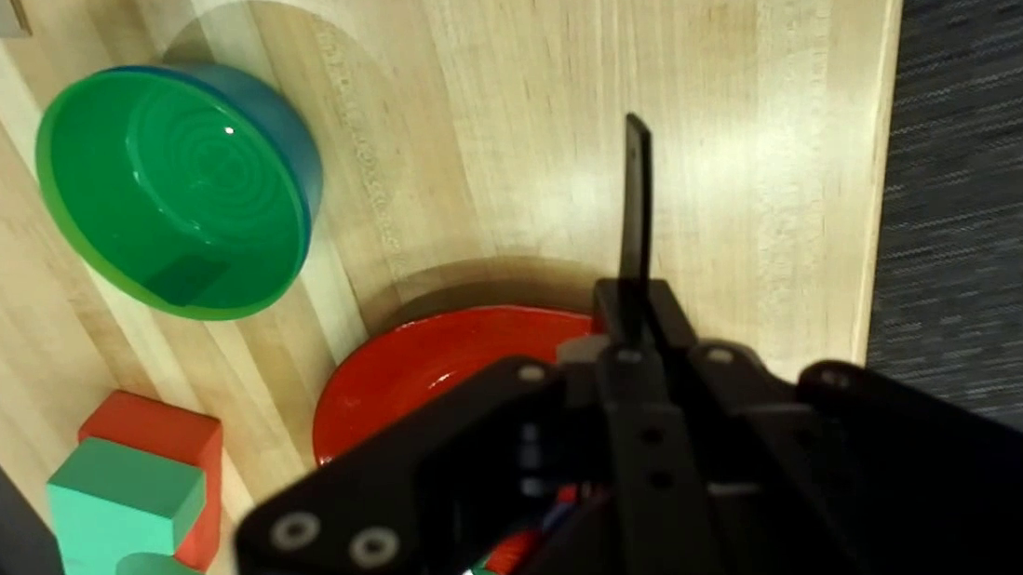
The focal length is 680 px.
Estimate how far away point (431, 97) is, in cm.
30.7
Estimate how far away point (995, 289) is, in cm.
139.5
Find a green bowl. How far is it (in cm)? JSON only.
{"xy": [181, 179], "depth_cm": 33.8}
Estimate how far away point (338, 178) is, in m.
0.337
